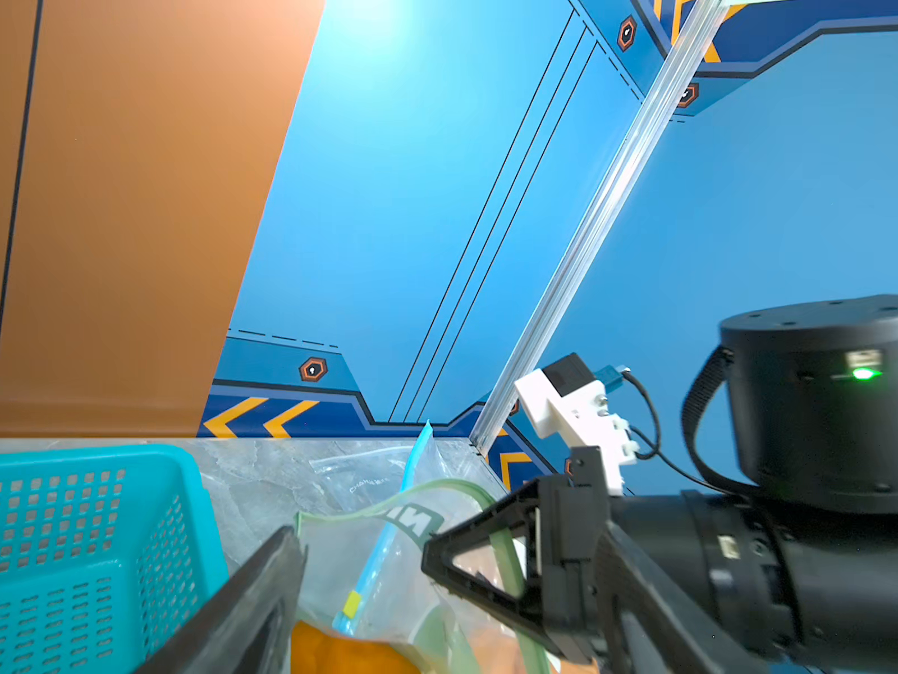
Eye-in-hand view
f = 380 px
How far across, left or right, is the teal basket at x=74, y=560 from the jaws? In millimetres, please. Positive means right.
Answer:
-339
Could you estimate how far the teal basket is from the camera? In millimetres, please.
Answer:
340
